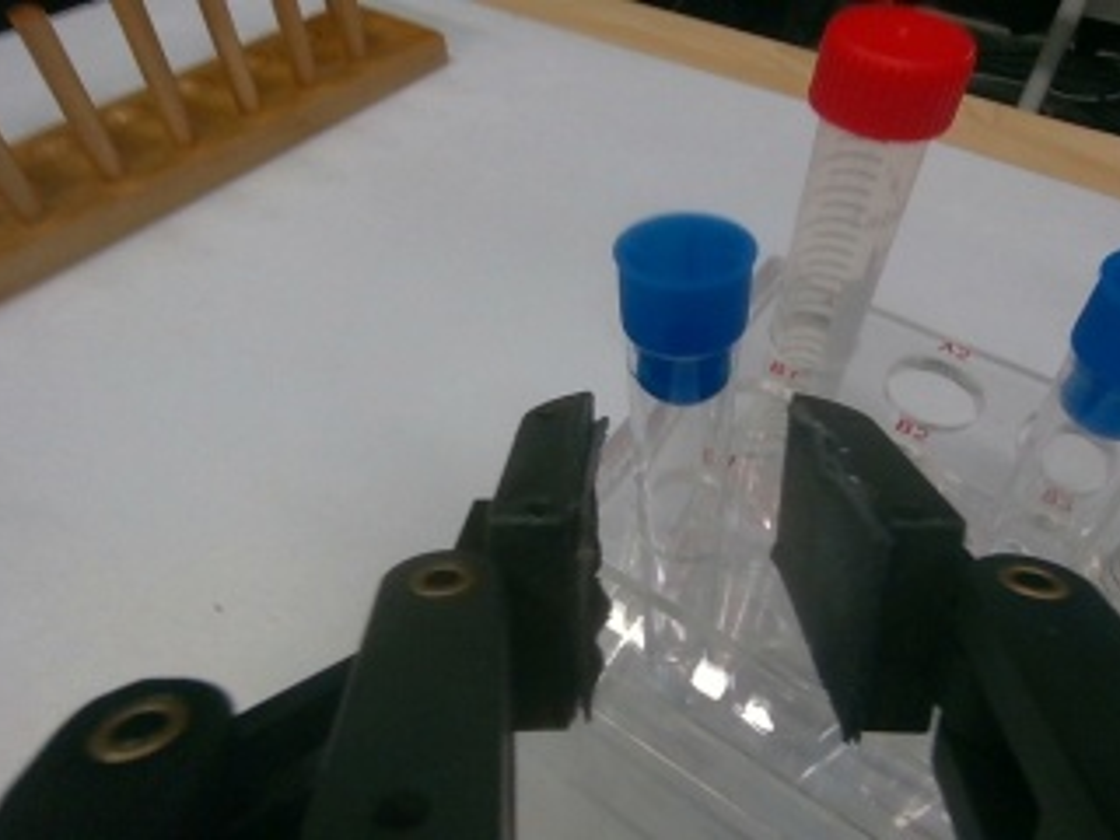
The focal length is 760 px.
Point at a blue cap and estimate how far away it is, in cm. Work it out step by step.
Pixel: (684, 253)
Opposite edges: (621, 309), (747, 309)
Apparent span = 747 - 621 = 126 px
Actual span ≈ 1.4 cm
Distance from the camera = focal length · actual span / apparent span = 760 · 1.4 / 126 = 8.4 cm
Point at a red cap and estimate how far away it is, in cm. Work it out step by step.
Pixel: (897, 57)
Opposite edges: (822, 55), (961, 90)
Apparent span = √((961 - 822)² + (90 - 55)²) = 143 px
Actual span ≈ 1.9 cm
Distance from the camera = focal length · actual span / apparent span = 760 · 1.9 / 143 = 10.1 cm
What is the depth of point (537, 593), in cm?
7.3
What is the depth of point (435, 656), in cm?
6.1
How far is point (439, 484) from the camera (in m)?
0.208
